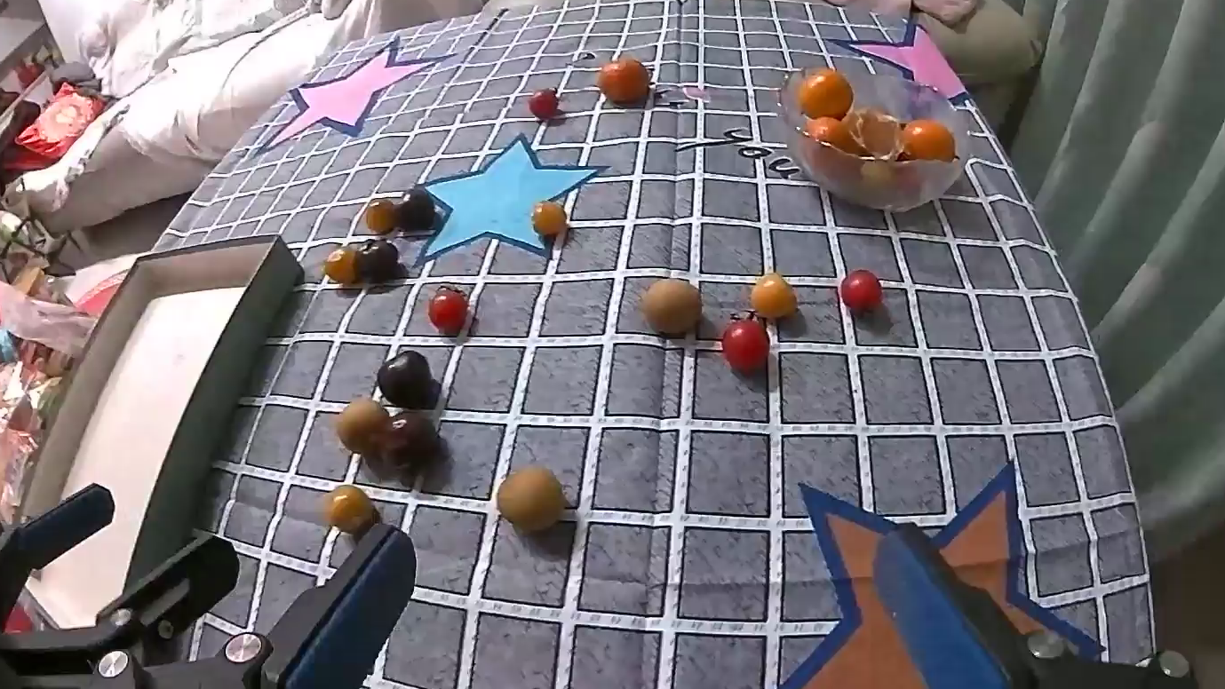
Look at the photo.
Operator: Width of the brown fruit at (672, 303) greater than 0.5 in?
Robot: yes
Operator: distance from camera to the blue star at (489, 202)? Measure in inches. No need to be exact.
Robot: 13 in
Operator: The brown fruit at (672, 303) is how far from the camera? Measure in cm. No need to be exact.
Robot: 25 cm
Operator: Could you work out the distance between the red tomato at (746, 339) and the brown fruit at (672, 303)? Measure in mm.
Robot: 38 mm
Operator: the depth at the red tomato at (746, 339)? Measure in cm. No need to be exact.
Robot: 24 cm
